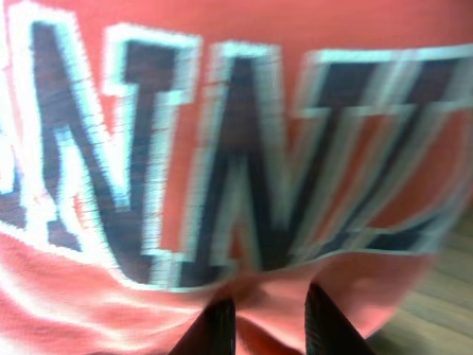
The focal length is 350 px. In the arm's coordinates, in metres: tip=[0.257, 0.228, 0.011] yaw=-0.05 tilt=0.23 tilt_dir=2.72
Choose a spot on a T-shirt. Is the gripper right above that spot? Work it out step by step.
T-shirt: at (200, 152)
Where the gripper would land: (277, 284)
Gap right in the picture ≈ -0.021 m
Gap up in the picture ≈ 0.043 m
Picture right, in the arm's axes = (cos(yaw), sin(yaw)) = (cos(-0.05), sin(-0.05)) = (0.999, -0.050)
Picture up, in the arm's axes = (-sin(yaw), cos(yaw)) = (0.050, 0.999)
Move = gap right × picture right + gap up × picture up = -0.021 × (0.999, -0.050) + 0.043 × (0.050, 0.999) = (-0.019, 0.044) m
Goal = tip + move = (0.257, 0.228) + (-0.019, 0.044) = (0.238, 0.272) m
Distance to move = √((-0.019)² + 0.044²) = 0.048 m
Lined up (within 0.02 m)? 0.048 ≥ 0.02, so no
